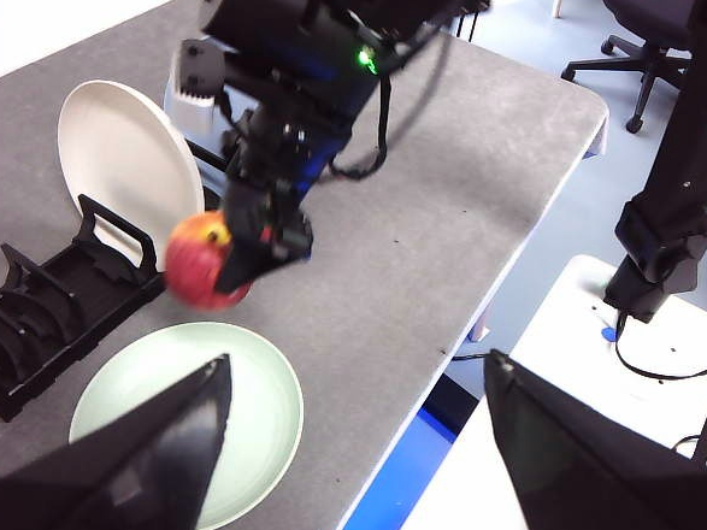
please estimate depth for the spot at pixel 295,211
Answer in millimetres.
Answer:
375 millimetres
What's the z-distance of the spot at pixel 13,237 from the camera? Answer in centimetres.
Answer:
64.6 centimetres
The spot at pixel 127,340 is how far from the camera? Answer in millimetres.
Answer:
571 millimetres
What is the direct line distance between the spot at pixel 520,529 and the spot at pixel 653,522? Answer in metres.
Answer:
0.468 metres
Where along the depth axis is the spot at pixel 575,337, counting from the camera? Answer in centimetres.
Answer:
60.6 centimetres
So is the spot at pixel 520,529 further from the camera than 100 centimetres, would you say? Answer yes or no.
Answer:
no
